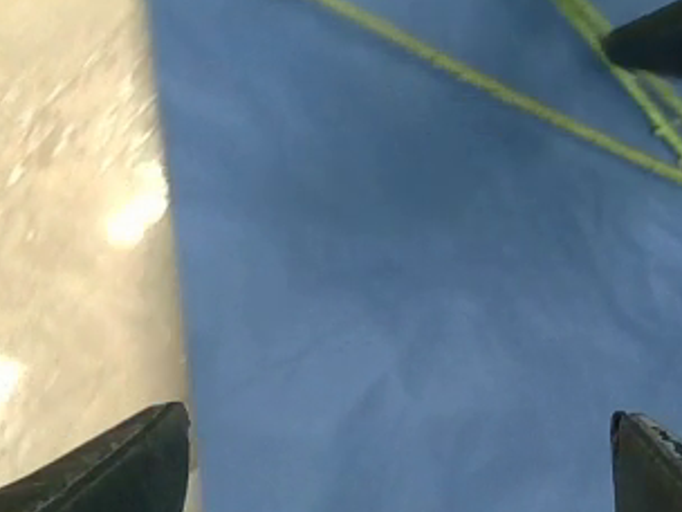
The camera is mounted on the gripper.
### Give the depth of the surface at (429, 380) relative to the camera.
The depth is 34.0 cm.

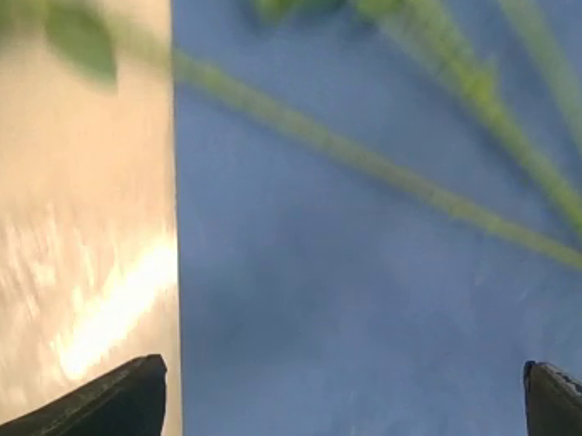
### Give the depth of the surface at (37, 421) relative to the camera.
The depth is 10.5 cm.

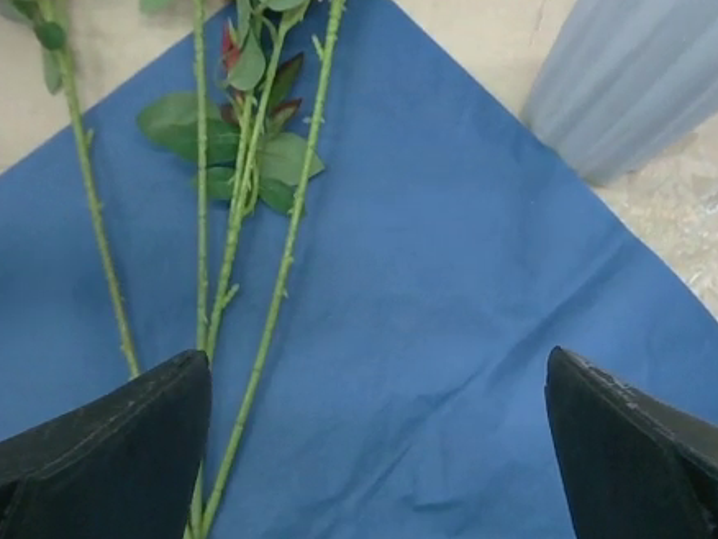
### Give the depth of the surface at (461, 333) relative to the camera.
The depth is 36.6 cm.

